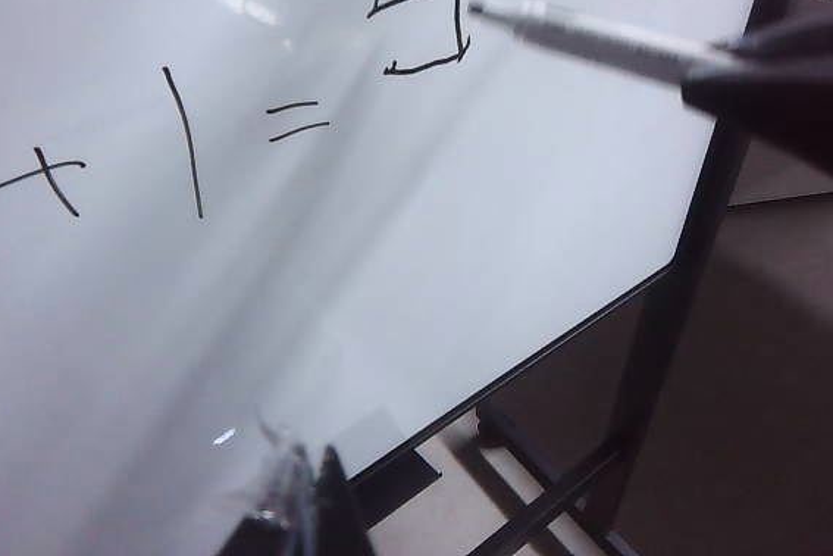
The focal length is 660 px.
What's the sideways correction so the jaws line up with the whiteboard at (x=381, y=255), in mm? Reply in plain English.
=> Taken left-right from the claw, the whiteboard at (x=381, y=255) is located 10 millimeters to the right.
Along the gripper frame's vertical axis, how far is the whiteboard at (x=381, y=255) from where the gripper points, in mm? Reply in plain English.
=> The up/down offset of the whiteboard at (x=381, y=255) from the tool axis, in gripper coordinates, is 129 millimeters down.
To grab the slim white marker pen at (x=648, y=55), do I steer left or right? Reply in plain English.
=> Relative to my fingers, the slim white marker pen at (x=648, y=55) is on my right.
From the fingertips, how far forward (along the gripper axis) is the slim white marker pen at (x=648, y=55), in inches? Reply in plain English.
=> The forward distance from the fingertips along the gripper's pointing direction to the slim white marker pen at (x=648, y=55) is 6.5 inches.
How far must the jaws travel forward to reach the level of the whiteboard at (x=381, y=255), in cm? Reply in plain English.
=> The approach-axis offset between the TCP and the whiteboard at (x=381, y=255) is 25.3 centimeters.
